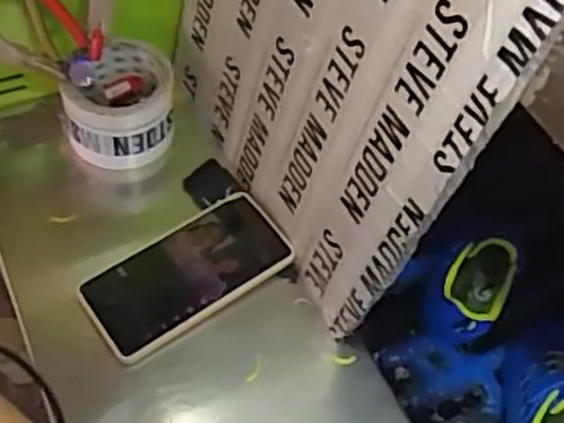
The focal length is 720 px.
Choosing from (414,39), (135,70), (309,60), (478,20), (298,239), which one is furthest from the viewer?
(135,70)

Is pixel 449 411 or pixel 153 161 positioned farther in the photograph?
pixel 153 161

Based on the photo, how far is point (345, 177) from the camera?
1.684 ft

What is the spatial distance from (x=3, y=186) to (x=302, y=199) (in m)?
0.377

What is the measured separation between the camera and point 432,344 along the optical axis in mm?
631

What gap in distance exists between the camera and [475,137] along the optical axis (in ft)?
1.311

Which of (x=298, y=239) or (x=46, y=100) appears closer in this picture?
(x=298, y=239)

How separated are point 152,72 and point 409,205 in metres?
0.316

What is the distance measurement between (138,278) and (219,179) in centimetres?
12.1

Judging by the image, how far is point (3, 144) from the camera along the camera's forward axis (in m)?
0.683

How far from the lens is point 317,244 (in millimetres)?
570

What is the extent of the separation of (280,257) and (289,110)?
4.84 inches

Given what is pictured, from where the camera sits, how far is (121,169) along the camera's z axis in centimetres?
65.3

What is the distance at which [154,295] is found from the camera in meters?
0.570

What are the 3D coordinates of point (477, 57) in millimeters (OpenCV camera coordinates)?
(103, -81, 385)

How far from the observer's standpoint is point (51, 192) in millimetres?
776

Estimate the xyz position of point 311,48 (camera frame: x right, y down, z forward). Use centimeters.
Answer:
(2.1, -11.6, 51.6)

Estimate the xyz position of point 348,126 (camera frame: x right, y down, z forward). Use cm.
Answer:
(4.6, -5.9, 50.0)

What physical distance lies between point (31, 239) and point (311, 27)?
1.483ft

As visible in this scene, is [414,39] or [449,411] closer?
[414,39]

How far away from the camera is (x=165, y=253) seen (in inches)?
23.38

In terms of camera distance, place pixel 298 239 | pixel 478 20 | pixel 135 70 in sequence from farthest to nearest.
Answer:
pixel 135 70 → pixel 298 239 → pixel 478 20

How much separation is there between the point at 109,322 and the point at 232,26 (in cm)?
26.5
